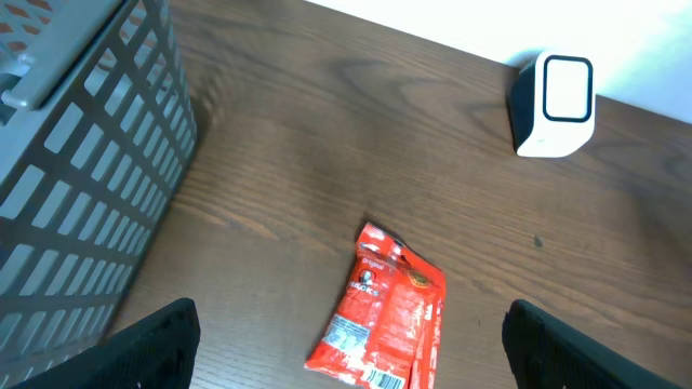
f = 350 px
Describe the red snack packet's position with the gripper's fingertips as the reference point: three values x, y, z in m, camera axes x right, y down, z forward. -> 0.029, 0.128, 0.266
